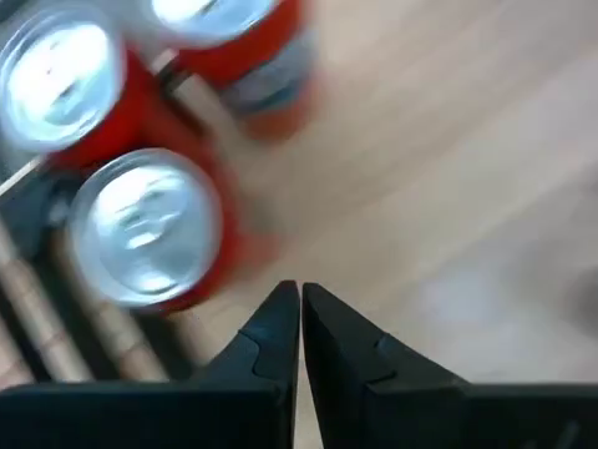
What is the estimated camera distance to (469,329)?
285 mm

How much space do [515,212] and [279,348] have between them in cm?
22.1

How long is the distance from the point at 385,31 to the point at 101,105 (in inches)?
7.36

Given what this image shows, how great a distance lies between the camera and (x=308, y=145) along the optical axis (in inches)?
10.15

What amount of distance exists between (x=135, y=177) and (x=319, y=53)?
16.8 cm

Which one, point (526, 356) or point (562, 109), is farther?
point (526, 356)

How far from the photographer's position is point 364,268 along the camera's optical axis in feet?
0.822

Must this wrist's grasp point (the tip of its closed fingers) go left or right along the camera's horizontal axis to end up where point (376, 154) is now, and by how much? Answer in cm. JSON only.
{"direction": "right", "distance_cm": 4.7}

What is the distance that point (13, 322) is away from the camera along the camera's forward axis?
320mm

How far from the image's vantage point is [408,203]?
25.1cm

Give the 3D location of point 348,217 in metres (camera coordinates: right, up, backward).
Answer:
(0.030, 0.004, -0.253)

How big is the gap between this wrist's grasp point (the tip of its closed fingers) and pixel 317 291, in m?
0.012

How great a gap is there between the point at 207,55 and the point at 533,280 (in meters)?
0.254

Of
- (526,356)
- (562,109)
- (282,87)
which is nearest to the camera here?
(282,87)

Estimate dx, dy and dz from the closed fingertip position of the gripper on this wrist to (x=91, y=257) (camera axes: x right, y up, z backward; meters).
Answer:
(-0.076, 0.008, -0.032)

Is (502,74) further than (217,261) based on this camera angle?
Yes

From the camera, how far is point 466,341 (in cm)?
28.5

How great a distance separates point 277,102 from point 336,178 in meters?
0.077

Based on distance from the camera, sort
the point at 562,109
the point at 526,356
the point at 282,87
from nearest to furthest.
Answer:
1. the point at 282,87
2. the point at 562,109
3. the point at 526,356

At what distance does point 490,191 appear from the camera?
247 mm

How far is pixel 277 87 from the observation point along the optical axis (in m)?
0.179

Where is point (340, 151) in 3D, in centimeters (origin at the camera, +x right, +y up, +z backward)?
(2.5, 4.5, -25.6)

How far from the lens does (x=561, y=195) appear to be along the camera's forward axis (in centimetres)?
28.5

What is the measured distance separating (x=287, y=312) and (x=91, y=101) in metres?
0.115

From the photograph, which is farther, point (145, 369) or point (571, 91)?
point (145, 369)

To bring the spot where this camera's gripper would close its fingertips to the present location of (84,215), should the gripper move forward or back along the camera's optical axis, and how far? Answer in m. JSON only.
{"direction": "forward", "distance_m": 0.033}

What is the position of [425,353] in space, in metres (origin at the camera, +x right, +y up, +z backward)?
(0.087, -0.089, -0.287)
